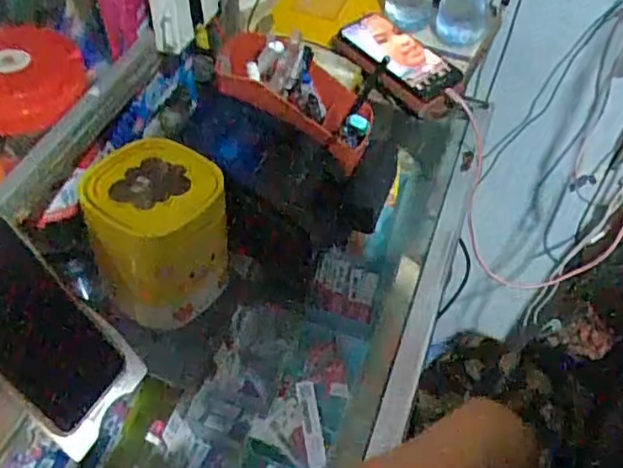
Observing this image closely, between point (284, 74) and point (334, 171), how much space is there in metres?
0.14

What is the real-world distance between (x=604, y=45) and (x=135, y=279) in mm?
682

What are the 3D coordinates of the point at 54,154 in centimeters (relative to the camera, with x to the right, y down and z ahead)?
(-23.8, -7.3, 58.0)

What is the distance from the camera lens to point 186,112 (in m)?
0.77

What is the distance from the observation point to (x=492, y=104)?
88.6 centimetres

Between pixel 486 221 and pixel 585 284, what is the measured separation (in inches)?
8.29

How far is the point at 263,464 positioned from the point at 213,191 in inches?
11.06

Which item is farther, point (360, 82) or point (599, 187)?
point (599, 187)

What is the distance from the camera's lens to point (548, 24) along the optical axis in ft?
2.75

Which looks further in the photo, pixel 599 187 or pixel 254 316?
pixel 599 187

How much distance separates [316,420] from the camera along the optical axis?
2.125 ft

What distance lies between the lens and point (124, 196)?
1.714 feet

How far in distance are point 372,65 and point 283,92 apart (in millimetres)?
183

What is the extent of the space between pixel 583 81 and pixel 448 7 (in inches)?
8.95

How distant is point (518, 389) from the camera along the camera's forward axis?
365 mm

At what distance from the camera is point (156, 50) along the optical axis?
24.51 inches

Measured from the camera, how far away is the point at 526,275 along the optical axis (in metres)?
1.16

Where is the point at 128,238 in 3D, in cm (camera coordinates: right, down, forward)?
(-14.8, 0.4, 50.6)

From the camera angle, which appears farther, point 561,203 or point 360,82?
point 561,203

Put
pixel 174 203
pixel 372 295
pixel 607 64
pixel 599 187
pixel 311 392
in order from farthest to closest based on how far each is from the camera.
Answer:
1. pixel 599 187
2. pixel 607 64
3. pixel 372 295
4. pixel 311 392
5. pixel 174 203

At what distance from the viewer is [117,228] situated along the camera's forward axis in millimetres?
506

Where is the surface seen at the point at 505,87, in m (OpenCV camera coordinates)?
(0.272, -0.206, 0.880)

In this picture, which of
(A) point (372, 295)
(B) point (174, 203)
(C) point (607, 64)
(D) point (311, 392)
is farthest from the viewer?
(C) point (607, 64)
